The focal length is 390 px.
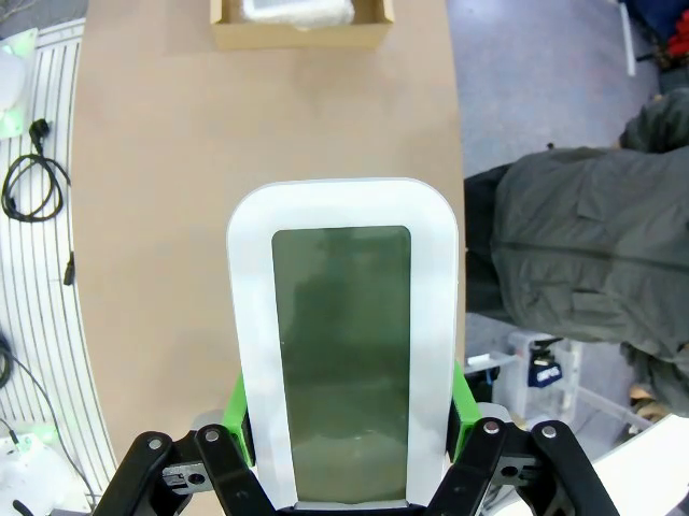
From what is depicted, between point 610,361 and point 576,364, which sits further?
point 610,361

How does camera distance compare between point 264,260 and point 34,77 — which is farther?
point 34,77

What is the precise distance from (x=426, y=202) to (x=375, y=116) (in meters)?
0.493

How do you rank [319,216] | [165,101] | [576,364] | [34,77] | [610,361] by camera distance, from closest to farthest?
[319,216], [165,101], [34,77], [576,364], [610,361]

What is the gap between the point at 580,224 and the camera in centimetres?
51.7

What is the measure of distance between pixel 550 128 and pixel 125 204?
1.825 metres

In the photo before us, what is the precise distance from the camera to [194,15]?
0.478m

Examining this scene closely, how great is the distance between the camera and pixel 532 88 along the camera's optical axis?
1594 millimetres

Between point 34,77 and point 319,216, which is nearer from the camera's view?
point 319,216

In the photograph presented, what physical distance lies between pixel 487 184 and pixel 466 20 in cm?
120.8

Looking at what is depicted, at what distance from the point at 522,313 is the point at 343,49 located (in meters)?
0.555

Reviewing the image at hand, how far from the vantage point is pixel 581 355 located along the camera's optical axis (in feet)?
5.928

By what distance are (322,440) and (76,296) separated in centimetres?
69.1

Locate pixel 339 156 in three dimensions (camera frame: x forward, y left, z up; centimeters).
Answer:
(54.6, 0.7, 15.8)

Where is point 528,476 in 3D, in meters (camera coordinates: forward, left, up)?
(0.092, -0.052, -0.059)

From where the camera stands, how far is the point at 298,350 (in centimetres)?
10.8

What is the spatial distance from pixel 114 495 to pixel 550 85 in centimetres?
210.9

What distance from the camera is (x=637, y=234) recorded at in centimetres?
42.2

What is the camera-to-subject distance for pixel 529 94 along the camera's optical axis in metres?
1.592

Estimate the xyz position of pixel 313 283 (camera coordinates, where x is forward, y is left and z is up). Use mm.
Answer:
(105, 8, -4)

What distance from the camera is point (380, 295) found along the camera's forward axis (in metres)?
0.105

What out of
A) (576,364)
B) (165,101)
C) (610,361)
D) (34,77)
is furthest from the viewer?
(610,361)

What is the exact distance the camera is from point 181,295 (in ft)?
1.716
